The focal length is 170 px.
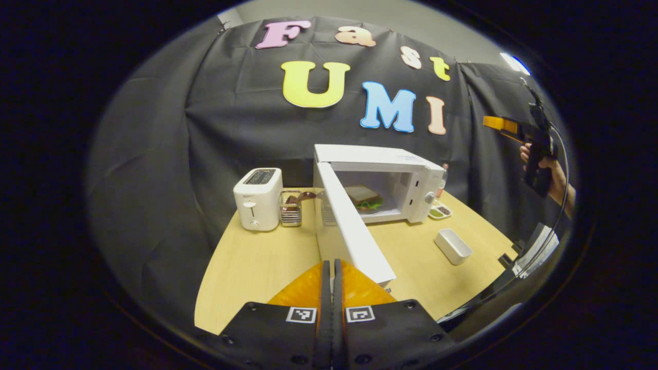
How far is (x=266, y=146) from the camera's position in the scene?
713 millimetres

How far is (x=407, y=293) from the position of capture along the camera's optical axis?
29.7 cm

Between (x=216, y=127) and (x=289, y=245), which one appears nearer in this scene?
(x=289, y=245)

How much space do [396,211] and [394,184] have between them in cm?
13.0

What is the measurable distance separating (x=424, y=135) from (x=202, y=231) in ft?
4.94

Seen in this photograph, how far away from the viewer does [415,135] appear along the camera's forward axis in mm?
881

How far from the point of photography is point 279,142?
28.49 inches

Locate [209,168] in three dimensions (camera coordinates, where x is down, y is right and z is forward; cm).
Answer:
(-11.5, -60.4, 67.0)

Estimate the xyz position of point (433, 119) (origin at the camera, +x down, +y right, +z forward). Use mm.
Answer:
(-522, 695, 847)

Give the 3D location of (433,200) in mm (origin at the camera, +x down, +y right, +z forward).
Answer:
(49, 399, 536)

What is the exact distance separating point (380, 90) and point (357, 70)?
0.18 metres

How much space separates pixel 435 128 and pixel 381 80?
1.664 ft

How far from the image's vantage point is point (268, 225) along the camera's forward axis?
501 millimetres

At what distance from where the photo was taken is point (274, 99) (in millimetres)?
628

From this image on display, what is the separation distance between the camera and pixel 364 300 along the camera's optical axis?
7.5cm

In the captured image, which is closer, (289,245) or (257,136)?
(289,245)

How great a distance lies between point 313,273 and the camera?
0.374 ft

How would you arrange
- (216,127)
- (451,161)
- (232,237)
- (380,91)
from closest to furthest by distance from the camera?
(232,237), (216,127), (380,91), (451,161)

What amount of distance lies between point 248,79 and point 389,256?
101.2cm

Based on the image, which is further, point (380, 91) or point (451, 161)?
point (451, 161)

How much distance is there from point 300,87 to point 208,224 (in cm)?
101.1

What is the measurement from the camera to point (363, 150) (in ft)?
1.98

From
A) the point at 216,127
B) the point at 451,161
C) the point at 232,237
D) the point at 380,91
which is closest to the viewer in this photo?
the point at 232,237
